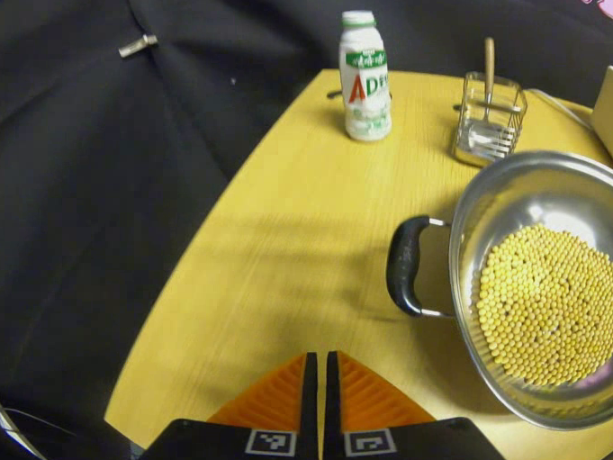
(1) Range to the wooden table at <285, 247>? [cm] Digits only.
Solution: 27.9
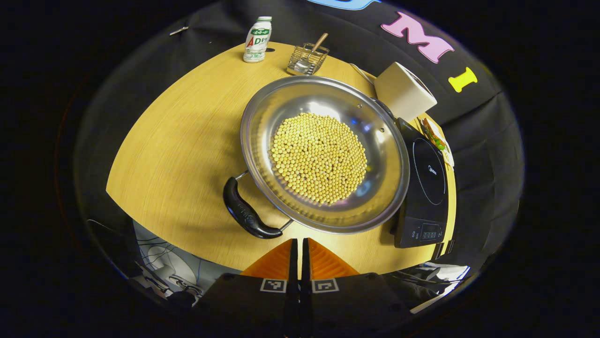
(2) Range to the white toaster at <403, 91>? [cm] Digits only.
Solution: 26.5
